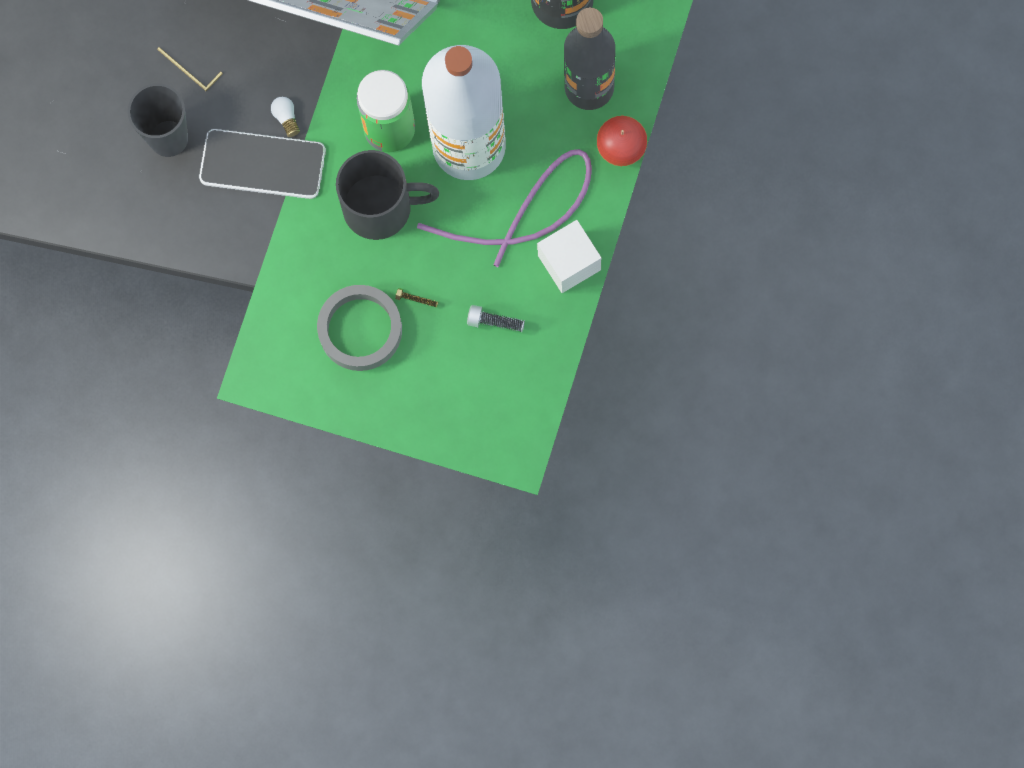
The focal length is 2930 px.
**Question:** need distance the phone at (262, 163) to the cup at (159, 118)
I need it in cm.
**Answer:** ~14 cm

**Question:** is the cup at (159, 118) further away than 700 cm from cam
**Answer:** No

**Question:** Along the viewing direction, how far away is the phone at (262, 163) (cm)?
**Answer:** ~350 cm

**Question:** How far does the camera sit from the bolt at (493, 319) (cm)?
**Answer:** ~344 cm

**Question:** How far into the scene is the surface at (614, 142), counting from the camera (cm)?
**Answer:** ~345 cm

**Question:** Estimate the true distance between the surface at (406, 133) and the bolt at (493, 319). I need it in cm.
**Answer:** ~24 cm

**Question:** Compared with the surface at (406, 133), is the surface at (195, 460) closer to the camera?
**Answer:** No

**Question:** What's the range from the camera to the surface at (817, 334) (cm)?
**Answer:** ~410 cm

